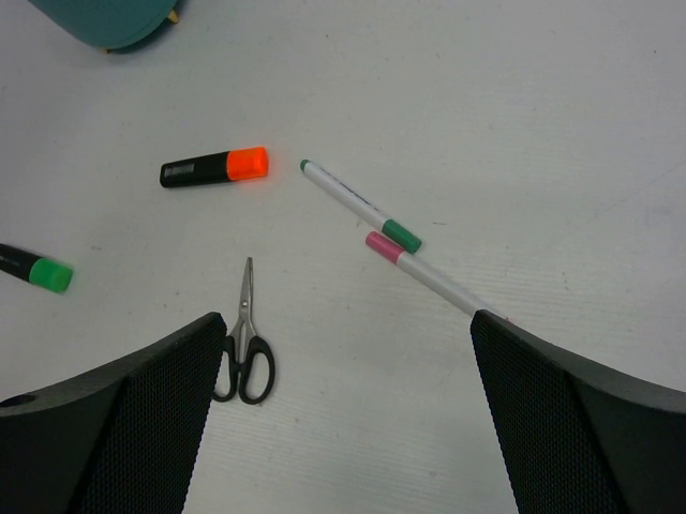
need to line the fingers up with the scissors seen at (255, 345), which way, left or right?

I'd say left.

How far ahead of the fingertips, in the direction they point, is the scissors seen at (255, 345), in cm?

About 8.1 centimetres.

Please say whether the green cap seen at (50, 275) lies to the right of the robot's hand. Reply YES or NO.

NO

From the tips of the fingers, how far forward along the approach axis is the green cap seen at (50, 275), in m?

0.156 metres.

